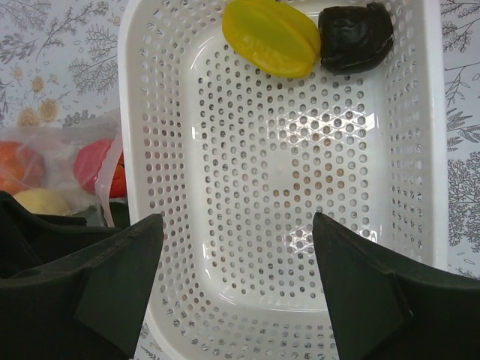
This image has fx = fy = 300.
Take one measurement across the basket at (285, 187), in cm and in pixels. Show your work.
Physical size ≈ 24.1 cm
Edges: (127, 180), (446, 180)
Apparent size = 446 - 127 = 319 px
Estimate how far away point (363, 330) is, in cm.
8.8
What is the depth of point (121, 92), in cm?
25.1
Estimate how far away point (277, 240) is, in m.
0.309
